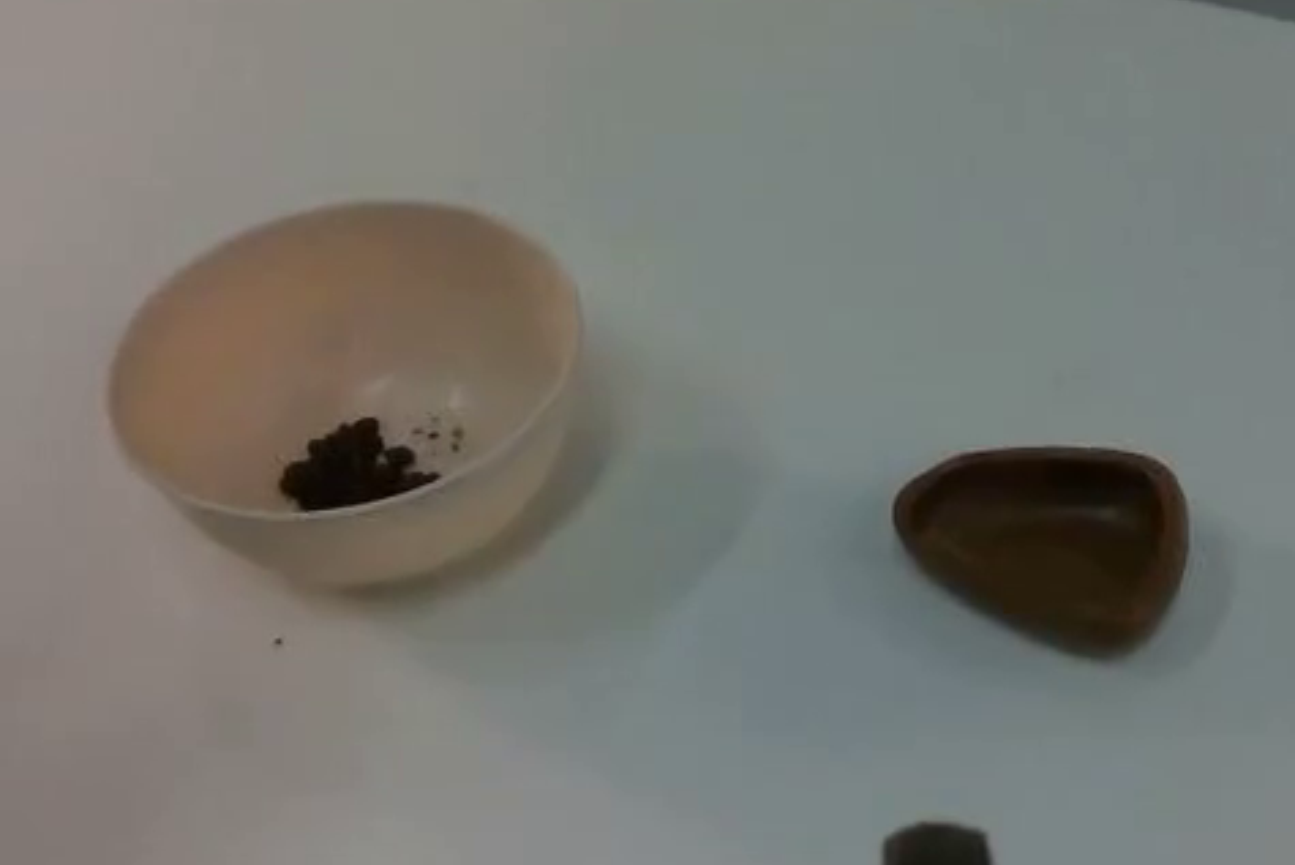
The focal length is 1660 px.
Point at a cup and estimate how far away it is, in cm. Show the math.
Position in the image: (1050, 538)
Opposite edges: (906, 552), (1187, 552)
Span in pixels = 1187 - 906 = 281 px
True span ~ 8.8 cm
Distance = focal length * true span / span in pixels = 1660 * 8.8 / 281 = 52.0 cm
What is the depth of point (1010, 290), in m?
0.641
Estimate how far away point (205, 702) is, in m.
0.514
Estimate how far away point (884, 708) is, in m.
0.509
